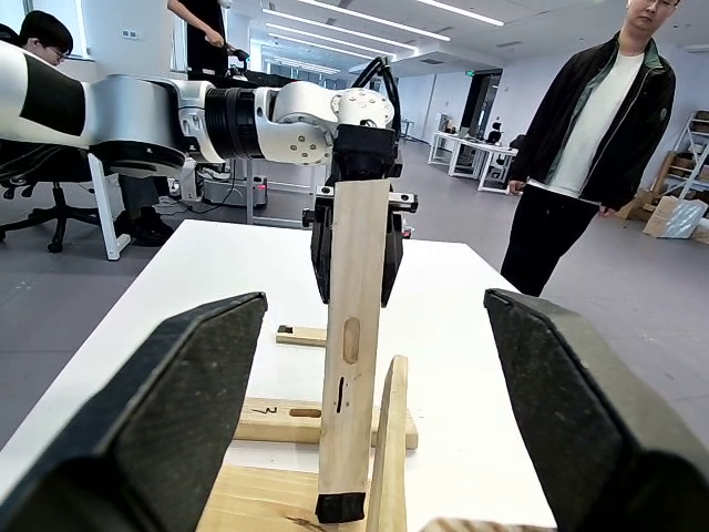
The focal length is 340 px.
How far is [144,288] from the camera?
1.709ft

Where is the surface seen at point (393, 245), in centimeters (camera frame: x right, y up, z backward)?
(2.3, 2.8, -25.2)

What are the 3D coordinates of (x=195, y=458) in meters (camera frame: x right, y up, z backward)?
(-0.033, -0.034, -0.066)

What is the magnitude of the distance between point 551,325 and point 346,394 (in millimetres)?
169

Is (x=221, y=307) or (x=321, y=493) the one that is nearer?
(x=221, y=307)

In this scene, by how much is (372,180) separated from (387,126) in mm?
103

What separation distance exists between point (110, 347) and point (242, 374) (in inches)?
16.08

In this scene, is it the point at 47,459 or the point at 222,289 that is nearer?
the point at 47,459

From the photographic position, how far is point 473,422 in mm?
357

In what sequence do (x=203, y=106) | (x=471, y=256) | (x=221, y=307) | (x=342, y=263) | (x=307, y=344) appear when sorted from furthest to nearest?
(x=471, y=256) → (x=307, y=344) → (x=203, y=106) → (x=342, y=263) → (x=221, y=307)

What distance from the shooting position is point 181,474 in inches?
2.44

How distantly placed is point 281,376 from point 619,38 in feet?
5.032

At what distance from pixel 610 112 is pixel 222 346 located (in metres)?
1.509

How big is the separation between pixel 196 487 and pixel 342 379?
0.152m

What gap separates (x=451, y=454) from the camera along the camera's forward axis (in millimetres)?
320

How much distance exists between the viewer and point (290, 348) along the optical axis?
1.419 ft

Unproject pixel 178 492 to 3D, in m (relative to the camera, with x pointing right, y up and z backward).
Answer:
(-0.034, -0.039, -0.062)

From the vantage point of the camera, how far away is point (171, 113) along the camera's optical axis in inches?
11.36

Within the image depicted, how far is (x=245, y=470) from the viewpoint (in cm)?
26.1

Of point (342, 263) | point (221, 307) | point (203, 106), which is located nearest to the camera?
point (221, 307)

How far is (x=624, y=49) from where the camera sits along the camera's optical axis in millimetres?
1112

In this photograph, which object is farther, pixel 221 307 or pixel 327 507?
pixel 327 507

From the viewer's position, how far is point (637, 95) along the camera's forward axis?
3.614ft
